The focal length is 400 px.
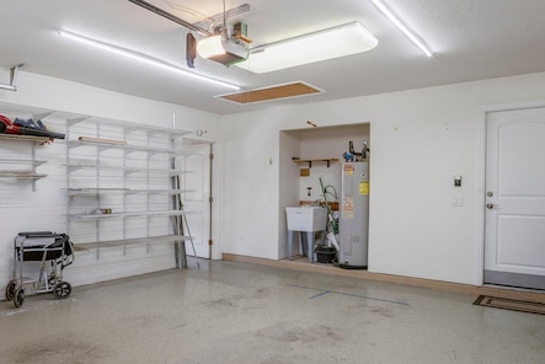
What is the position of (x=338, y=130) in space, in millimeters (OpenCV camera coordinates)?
(1160, -886, 7147)

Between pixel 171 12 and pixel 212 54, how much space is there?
19.7 inches

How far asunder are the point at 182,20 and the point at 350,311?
10.6 feet

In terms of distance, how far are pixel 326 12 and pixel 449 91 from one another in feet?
9.26

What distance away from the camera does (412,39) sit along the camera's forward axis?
12.3 ft

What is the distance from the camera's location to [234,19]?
3351 mm

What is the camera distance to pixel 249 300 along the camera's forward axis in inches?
179

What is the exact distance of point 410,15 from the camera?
3329 mm

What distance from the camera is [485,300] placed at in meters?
4.70

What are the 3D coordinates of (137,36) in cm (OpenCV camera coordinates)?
(-124, -132, 363)

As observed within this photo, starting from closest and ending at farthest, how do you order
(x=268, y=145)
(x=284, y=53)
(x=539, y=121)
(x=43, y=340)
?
(x=43, y=340) < (x=284, y=53) < (x=539, y=121) < (x=268, y=145)

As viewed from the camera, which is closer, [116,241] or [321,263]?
[116,241]

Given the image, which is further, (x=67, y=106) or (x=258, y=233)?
(x=258, y=233)

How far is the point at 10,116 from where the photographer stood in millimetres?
4625

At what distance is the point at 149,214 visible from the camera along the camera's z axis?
5689 mm

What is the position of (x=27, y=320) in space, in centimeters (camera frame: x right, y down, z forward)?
(-240, 136, 370)

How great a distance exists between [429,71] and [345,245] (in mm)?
2680

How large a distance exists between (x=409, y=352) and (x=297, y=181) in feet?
14.9

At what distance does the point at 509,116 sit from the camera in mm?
5046

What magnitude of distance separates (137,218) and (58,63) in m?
2.44

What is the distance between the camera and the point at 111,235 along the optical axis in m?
5.56

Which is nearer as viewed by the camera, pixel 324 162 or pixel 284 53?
pixel 284 53

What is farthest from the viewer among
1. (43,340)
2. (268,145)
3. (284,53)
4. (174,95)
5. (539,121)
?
(268,145)
